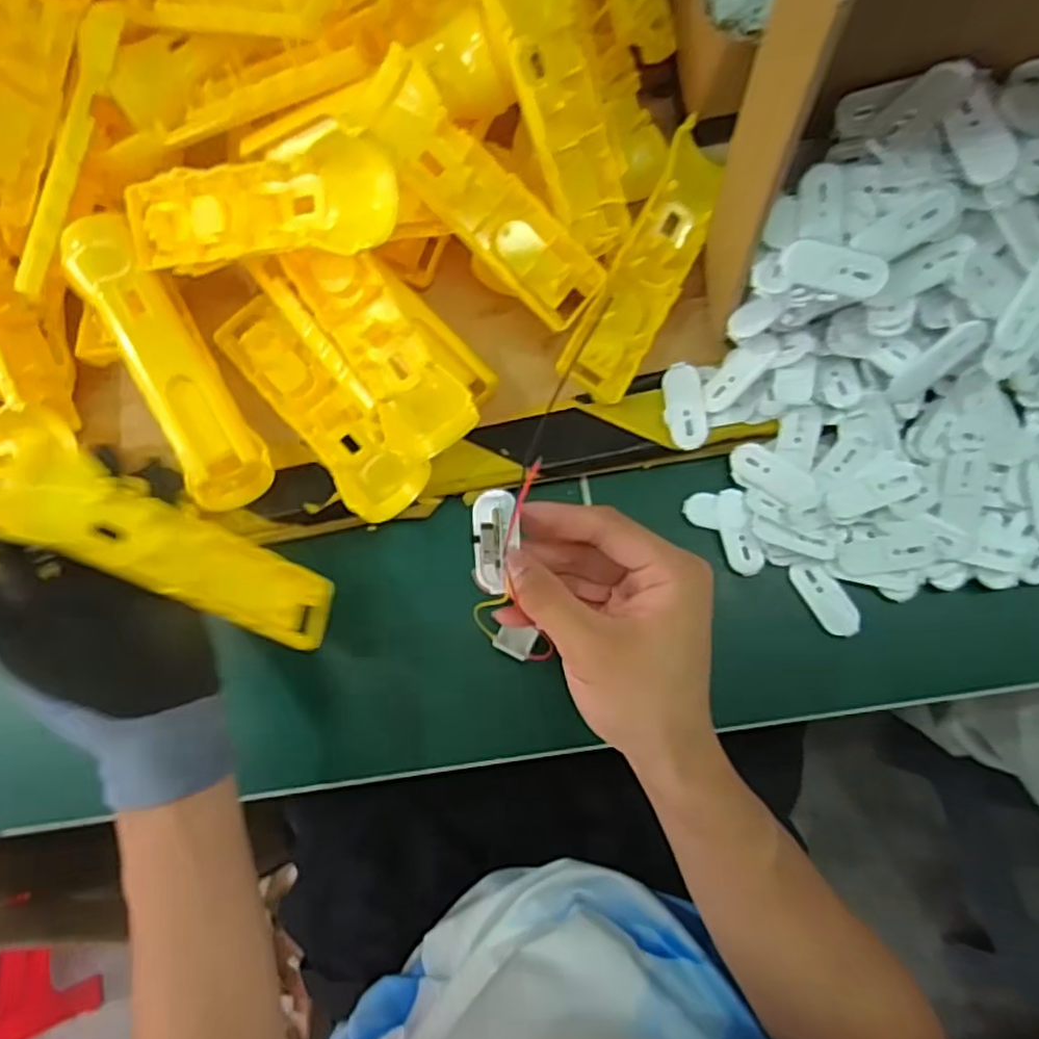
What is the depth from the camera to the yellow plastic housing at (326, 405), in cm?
42.0
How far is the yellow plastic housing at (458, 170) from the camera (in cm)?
38.5
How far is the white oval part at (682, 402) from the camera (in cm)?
40.4
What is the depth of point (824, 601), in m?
0.397
